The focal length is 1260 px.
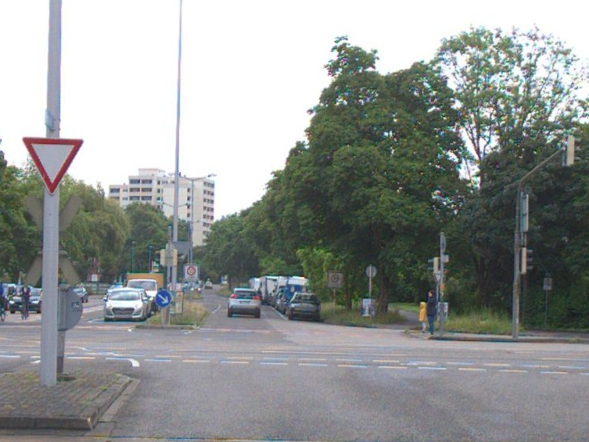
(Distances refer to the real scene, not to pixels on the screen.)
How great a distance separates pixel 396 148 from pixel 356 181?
2897mm

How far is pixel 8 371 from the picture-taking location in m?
19.5

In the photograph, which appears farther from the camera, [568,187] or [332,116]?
[332,116]

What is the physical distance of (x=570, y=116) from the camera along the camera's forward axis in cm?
6636

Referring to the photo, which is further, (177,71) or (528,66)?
(528,66)

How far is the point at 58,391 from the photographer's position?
1604cm

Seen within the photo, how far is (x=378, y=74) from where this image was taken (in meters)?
70.4

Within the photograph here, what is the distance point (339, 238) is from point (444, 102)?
8787mm

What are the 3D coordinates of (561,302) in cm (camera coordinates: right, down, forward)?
(1296, 380, 6223)

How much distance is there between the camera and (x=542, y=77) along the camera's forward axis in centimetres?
6851

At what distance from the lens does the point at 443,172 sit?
66.8 meters

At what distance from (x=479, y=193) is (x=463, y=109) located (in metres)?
4.99

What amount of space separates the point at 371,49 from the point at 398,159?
690 cm

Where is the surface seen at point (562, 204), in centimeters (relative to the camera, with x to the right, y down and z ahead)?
(1292, -73, 6206)

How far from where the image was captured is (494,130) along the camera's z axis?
6860 centimetres

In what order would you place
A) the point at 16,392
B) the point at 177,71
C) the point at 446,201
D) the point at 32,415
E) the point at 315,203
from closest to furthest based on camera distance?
the point at 32,415 → the point at 16,392 → the point at 177,71 → the point at 446,201 → the point at 315,203

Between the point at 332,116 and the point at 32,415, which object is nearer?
the point at 32,415

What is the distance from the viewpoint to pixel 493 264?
68.8 metres

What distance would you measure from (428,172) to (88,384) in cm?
4893

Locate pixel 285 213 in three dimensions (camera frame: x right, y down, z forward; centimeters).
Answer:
(-49, -36, 6785)

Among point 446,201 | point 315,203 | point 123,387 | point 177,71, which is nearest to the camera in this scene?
point 123,387

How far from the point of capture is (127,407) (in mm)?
15155

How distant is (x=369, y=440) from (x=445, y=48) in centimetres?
6016
